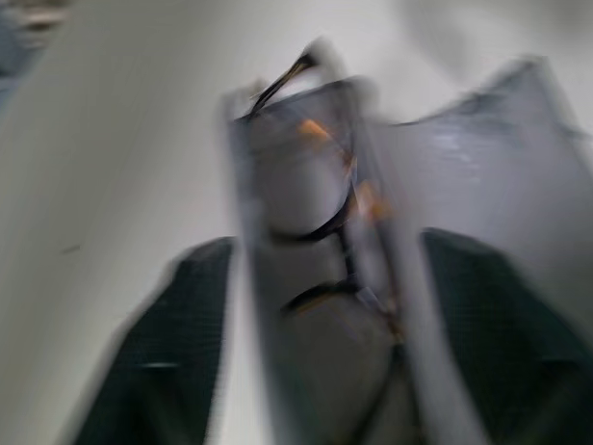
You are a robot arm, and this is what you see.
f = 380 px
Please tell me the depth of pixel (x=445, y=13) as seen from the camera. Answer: 19.2 centimeters
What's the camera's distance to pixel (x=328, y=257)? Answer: 13.1 centimeters
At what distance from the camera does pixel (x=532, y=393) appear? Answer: 6.2 centimeters
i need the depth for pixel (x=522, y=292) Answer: 6.9 centimeters
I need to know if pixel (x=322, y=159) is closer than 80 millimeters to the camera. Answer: nope
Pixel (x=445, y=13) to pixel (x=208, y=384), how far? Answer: 20.5 centimeters
